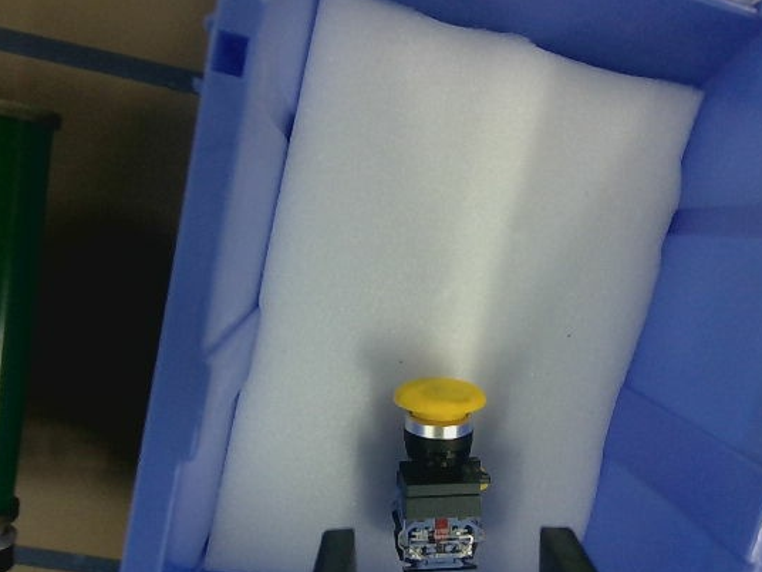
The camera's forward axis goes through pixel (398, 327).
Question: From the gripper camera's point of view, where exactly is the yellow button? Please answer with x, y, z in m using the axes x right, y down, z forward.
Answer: (0.019, 0.031, 0.273)

